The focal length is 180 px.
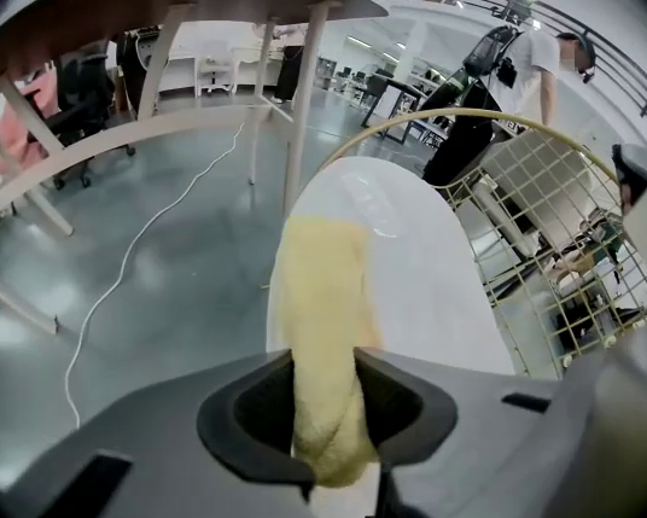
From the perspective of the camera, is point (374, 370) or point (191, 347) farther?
point (191, 347)

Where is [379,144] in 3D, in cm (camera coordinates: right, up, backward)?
(68.1, 139.9, -193.4)

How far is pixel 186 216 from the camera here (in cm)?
65.2

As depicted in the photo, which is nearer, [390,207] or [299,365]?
[299,365]

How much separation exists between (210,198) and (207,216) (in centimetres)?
12.3

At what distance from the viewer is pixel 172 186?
726 millimetres

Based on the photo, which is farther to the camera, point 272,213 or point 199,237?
point 272,213

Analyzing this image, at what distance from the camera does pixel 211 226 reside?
0.663 metres

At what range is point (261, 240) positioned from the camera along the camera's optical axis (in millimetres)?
691

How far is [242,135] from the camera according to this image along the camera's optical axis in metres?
1.180

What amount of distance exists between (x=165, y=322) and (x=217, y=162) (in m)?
0.926

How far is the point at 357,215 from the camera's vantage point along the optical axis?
0.731 feet

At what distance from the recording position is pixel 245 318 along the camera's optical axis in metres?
0.510

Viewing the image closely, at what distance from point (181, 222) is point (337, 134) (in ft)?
5.807

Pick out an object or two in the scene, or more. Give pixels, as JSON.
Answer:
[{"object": "standing person", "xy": [530, 64]}, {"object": "seat", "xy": [423, 271]}, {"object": "cloth", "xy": [319, 316]}]

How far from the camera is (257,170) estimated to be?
0.963 meters

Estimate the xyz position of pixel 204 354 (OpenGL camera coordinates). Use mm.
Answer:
(-329, -265, -416)

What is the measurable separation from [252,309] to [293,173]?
42.0 cm
